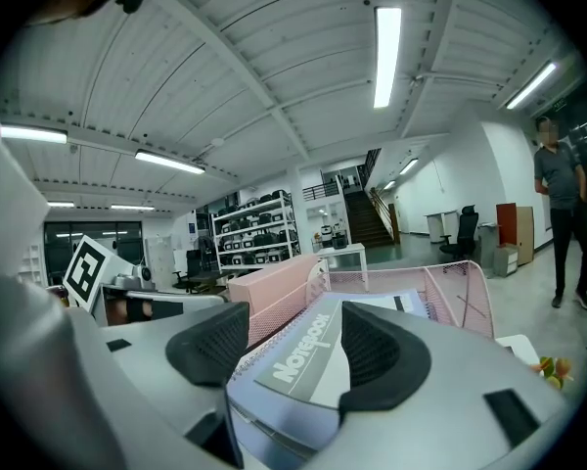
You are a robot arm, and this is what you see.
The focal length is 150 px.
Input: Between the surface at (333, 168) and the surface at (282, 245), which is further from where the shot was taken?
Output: The surface at (333, 168)
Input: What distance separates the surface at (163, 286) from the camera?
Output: 12.6 feet
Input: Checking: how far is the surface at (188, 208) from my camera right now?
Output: 14.2 feet
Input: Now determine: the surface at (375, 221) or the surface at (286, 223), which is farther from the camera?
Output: The surface at (375, 221)
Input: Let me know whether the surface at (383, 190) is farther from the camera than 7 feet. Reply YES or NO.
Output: YES
